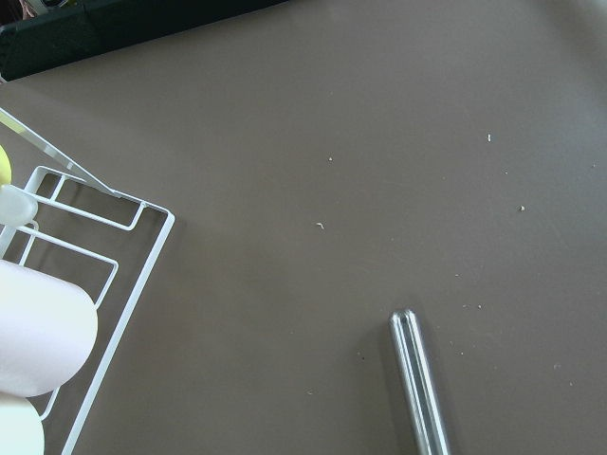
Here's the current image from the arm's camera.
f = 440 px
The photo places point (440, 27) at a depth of 0.436 m.
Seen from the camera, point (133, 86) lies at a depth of 0.426 m.
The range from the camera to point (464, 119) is 0.410 m.
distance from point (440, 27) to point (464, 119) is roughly 0.102 m
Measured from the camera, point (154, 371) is 0.358 m away.
